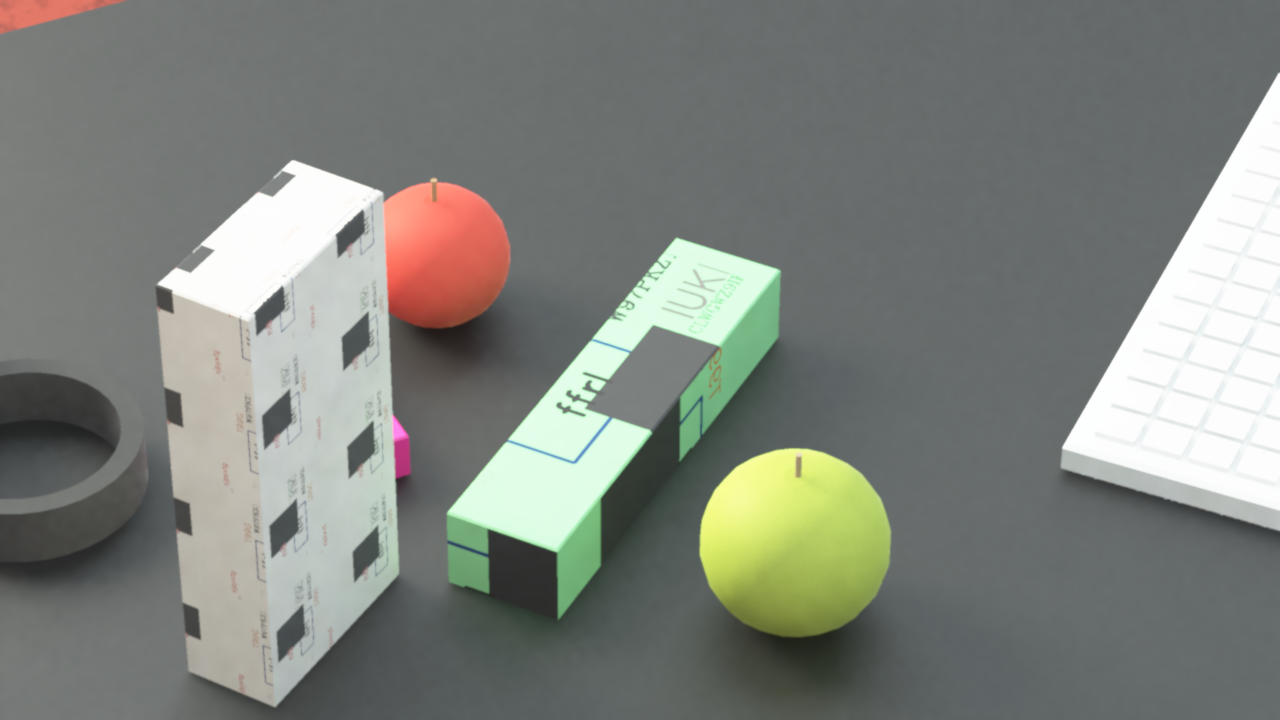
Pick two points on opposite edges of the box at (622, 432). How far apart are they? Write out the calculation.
Actual size ≈ 5.7 cm
Opposite edges: (557, 381), (672, 471)
Size in pixels = √((672 - 557)² + (471 - 381)²) = 146 px
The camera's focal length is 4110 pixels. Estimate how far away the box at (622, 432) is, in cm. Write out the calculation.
Distance = focal length · actual size / size in pixels = 4110 · 5.7 / 146 = 160.5 cm
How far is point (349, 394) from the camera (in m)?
1.465
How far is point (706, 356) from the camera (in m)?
1.597
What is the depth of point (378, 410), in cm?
148.9
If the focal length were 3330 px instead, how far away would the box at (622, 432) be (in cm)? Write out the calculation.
Distance = focal length · actual size / size in pixels = 3330 · 5.7 / 146 = 130.0 cm
